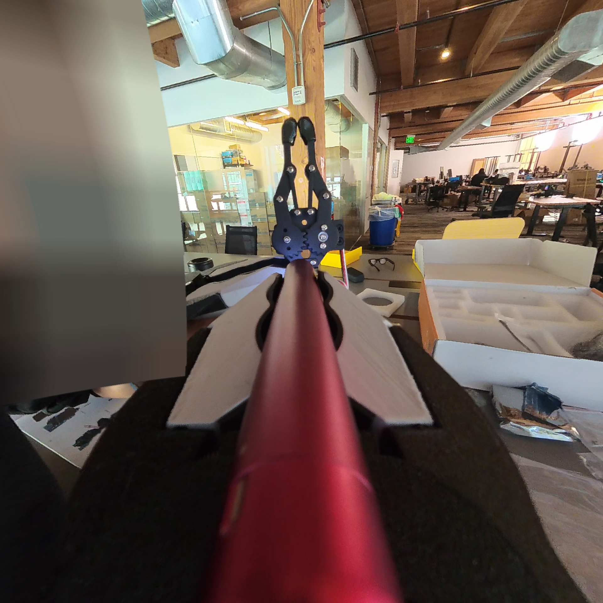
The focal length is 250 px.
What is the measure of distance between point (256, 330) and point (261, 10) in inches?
132.15

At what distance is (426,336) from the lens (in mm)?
502

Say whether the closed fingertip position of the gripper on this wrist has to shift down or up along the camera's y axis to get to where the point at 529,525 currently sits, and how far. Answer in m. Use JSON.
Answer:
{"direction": "down", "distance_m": 0.056}

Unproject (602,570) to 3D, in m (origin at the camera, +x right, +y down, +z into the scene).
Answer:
(0.267, 0.239, 0.224)

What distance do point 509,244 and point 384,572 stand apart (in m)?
1.026

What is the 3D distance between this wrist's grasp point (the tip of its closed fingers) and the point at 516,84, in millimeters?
6258

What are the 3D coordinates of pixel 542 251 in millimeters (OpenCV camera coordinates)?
(698, -146, 733)

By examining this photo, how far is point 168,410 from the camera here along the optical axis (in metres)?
0.066

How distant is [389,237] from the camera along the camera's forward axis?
16.354ft

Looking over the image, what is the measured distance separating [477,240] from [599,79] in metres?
7.708

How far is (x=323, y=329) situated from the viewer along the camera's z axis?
3.24 inches

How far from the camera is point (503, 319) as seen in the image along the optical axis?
17.76 inches

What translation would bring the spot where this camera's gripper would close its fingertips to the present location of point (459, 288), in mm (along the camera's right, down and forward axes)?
(388, -17, 467)

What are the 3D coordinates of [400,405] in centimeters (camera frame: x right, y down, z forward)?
(2.6, 2.7, 6.7)

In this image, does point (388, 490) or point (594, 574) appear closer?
point (388, 490)

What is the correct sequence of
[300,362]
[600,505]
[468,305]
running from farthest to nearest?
[468,305], [600,505], [300,362]

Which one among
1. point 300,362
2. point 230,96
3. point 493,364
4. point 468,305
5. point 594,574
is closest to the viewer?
point 300,362

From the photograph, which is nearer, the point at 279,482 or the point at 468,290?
the point at 279,482

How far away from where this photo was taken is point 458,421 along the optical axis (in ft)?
0.206

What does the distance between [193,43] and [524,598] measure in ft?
10.784

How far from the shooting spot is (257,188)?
4.477 metres

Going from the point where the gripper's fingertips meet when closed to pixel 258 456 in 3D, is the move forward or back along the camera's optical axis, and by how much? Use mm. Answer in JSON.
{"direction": "back", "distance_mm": 105}

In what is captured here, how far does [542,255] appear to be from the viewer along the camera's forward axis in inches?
28.52

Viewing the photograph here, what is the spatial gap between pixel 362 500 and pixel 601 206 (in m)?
7.727

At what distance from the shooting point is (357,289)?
1479 millimetres

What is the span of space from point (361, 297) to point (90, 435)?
654mm

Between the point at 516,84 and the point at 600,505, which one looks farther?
the point at 516,84
